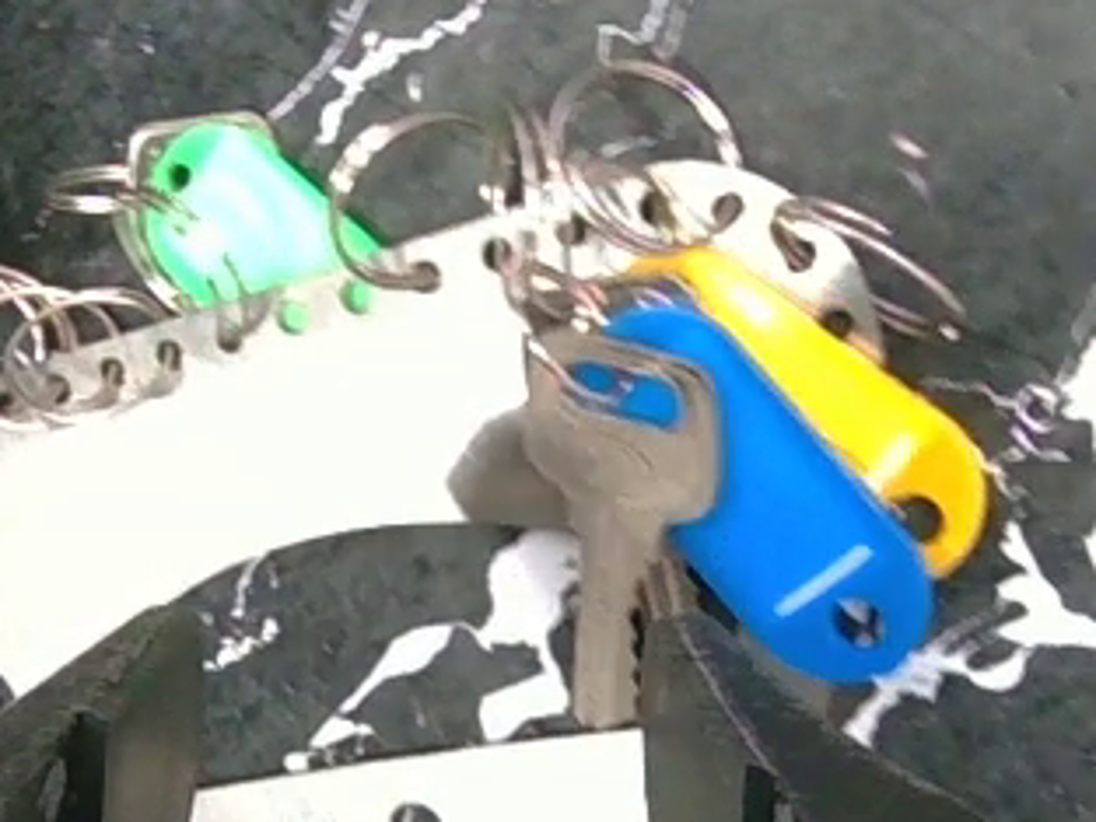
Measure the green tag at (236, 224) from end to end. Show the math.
Physical size ≈ 2.3 cm
Endpoints: (211, 120), (253, 290)
Size in pixels = √((253 − 211)² + (290 − 120)²) = 175 px
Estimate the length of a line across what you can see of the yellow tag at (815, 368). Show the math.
Physical size ≈ 4.4 cm
Endpoints: (698, 249), (980, 537)
Size in pixels = √((980 − 698)² + (537 − 249)²) = 403 px
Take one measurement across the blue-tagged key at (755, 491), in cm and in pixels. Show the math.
Physical size ≈ 2.0 cm
Endpoints: (685, 556), (817, 435)
Size in pixels = √((817 − 685)² + (556 − 435)²) = 179 px
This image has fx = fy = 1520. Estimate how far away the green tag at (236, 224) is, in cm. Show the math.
Distance = focal length × physical size ÷ size in pixels = 1520 × 2.3 ÷ 175 = 20.0 cm
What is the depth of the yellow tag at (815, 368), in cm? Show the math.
Distance = focal length × physical size ÷ size in pixels = 1520 × 4.4 ÷ 403 = 16.6 cm
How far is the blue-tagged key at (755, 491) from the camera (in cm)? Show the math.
Distance = focal length × physical size ÷ size in pixels = 1520 × 2.0 ÷ 179 = 17.0 cm
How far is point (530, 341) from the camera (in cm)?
18.1
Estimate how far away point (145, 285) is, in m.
0.21
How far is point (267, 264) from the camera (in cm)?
19.8
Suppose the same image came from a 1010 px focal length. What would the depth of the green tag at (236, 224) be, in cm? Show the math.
Distance = focal length × physical size ÷ size in pixels = 1010 × 2.3 ÷ 175 = 13.3 cm
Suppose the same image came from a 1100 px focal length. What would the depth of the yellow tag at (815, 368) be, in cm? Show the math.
Distance = focal length × physical size ÷ size in pixels = 1100 × 4.4 ÷ 403 = 12.0 cm
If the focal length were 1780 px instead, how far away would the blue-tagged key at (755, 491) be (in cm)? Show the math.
Distance = focal length × physical size ÷ size in pixels = 1780 × 2.0 ÷ 179 = 19.9 cm
